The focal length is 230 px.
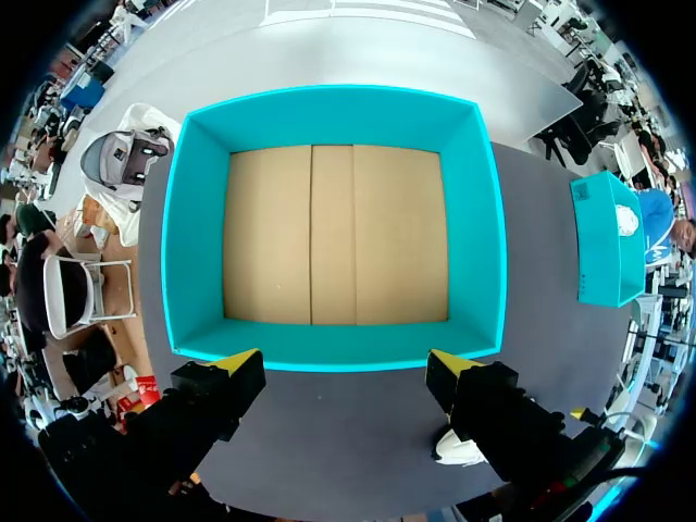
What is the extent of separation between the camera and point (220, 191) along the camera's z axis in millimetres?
312

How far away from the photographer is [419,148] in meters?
0.327

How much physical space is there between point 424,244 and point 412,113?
0.190 metres

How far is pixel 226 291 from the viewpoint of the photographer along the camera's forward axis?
332mm

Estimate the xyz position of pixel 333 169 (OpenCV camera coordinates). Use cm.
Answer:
(-1.9, -14.9, 33.0)

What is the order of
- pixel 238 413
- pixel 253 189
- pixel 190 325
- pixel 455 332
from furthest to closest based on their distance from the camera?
pixel 253 189
pixel 455 332
pixel 190 325
pixel 238 413

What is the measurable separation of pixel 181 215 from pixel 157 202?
0.725 ft

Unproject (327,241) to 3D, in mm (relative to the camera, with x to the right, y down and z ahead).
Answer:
(-26, -36, 331)

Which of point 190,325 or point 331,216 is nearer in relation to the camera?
point 190,325

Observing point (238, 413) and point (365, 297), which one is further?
point (365, 297)

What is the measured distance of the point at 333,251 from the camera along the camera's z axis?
1.087 ft

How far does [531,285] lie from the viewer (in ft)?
1.120

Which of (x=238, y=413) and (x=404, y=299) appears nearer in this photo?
(x=238, y=413)

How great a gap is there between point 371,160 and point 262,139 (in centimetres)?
17.3

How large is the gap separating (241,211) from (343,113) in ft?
0.691

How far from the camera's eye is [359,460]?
0.340 m

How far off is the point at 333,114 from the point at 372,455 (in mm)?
579

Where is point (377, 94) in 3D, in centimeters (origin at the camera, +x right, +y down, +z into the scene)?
(3.6, -19.3, 20.3)

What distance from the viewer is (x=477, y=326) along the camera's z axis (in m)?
0.245

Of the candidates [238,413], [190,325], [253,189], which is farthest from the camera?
[253,189]

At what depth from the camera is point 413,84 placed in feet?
1.385

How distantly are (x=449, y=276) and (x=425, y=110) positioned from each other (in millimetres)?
242

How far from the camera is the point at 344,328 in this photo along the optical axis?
311 mm
